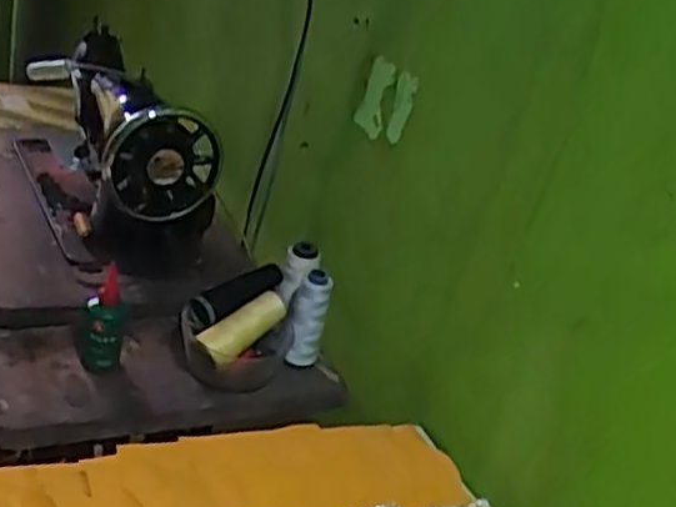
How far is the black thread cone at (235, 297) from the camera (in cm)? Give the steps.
Endpoints: (190, 317), (279, 266)
Physical size: about 11.3 cm
Size in the image = sqrt((279 - 190)^2 + (317 - 266)^2) = 103 px
Focal length: about 860 px
Distance from the camera = focal length * physical size / size in the image = 860 * 11.3 / 103 = 94.3 cm
